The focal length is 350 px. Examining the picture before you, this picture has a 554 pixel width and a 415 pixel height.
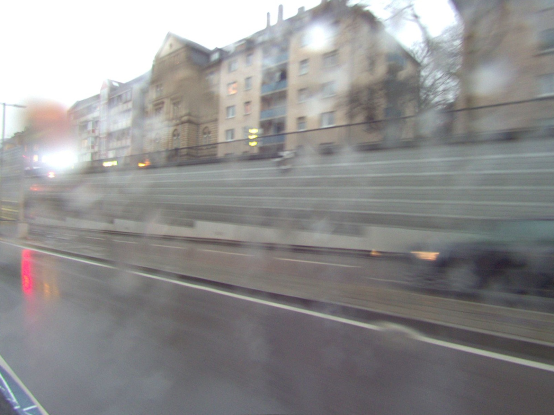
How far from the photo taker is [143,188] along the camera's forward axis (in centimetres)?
2705

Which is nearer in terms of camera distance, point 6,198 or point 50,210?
point 6,198

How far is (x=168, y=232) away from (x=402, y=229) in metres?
16.7

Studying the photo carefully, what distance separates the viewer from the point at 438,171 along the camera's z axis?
12.6 metres

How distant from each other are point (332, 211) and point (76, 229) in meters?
31.2

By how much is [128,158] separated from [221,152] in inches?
873

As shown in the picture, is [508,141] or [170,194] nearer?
[508,141]

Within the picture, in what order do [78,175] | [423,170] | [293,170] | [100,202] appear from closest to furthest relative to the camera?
[423,170] < [293,170] < [100,202] < [78,175]

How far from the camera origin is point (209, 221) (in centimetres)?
2135

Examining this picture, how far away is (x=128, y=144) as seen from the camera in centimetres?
5698

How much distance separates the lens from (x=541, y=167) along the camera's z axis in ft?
35.0

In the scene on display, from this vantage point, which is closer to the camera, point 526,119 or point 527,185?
point 527,185

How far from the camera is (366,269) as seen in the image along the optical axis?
14.2 m

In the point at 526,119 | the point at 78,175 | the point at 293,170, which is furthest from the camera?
the point at 78,175

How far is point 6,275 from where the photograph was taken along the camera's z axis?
8432 mm

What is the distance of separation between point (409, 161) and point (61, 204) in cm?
3967

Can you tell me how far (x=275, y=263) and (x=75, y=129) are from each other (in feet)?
238

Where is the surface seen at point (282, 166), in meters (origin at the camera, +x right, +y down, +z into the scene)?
(0.29, -2.01, 17.56)

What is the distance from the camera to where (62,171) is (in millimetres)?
75878

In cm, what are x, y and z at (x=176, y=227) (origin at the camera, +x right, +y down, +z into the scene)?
(-693, 133, 2380)

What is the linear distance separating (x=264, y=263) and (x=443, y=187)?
942 cm

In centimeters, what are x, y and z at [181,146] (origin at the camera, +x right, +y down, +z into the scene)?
(-1300, -813, 4699)

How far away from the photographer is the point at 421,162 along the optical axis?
42.9ft
